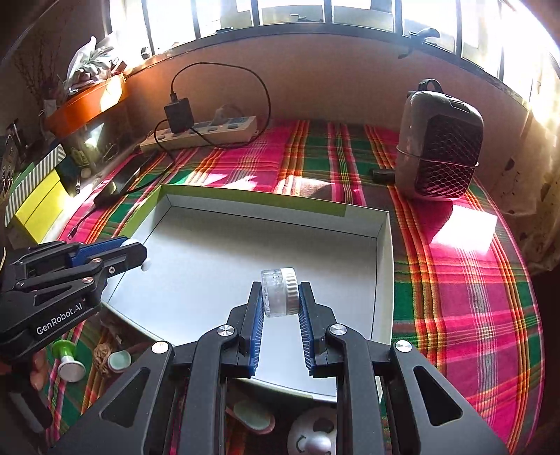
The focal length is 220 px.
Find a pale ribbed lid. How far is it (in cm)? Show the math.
Location: (292, 292)
Edges: (288, 267), (294, 313)
Span in pixels = √((294 − 288)² + (313 − 267)²) = 46 px
Real span ≈ 2.4 cm
Depth = focal length × real span ÷ span in pixels = 220 × 2.4 ÷ 46 = 11.5 cm
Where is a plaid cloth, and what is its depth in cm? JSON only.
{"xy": [455, 286], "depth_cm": 14.8}
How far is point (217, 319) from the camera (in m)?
0.152
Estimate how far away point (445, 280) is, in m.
0.154
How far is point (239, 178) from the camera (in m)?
0.272
